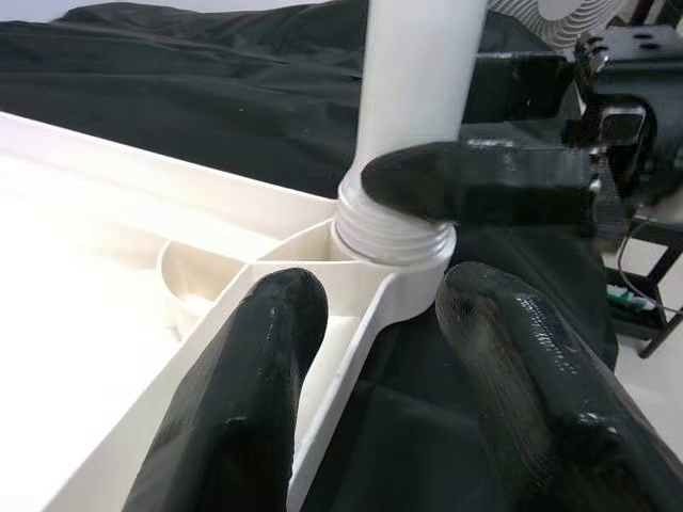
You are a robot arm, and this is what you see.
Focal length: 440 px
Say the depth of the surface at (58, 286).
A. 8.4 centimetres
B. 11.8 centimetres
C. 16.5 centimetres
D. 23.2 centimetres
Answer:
D.
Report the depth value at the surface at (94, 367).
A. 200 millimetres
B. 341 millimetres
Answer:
A.
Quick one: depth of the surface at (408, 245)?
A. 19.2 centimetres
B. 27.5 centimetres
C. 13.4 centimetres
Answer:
A.
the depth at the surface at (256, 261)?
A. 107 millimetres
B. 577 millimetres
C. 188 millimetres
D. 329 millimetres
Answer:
C.
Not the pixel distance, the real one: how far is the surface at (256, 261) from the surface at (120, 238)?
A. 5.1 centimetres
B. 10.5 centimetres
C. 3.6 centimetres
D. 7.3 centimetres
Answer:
B.
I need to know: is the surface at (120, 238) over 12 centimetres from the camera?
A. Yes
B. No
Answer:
A.
